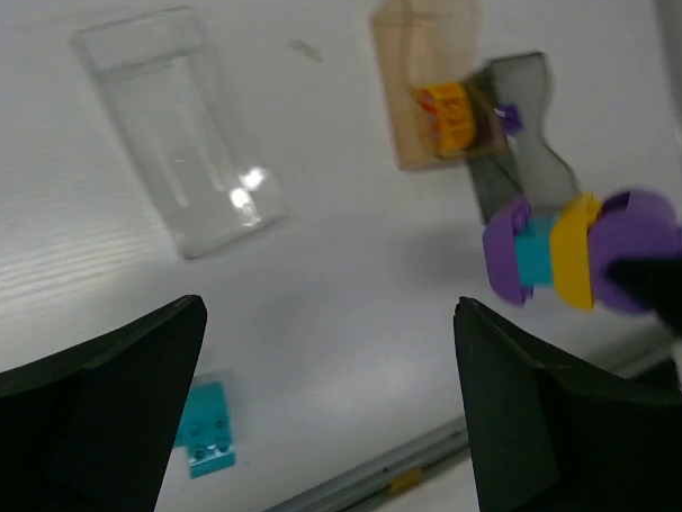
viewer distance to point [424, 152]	17 inches
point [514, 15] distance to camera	20 inches
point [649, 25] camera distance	23 inches
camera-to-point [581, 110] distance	21 inches
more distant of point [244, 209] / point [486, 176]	Point [486, 176]
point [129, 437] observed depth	4 inches
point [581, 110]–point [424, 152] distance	10 inches
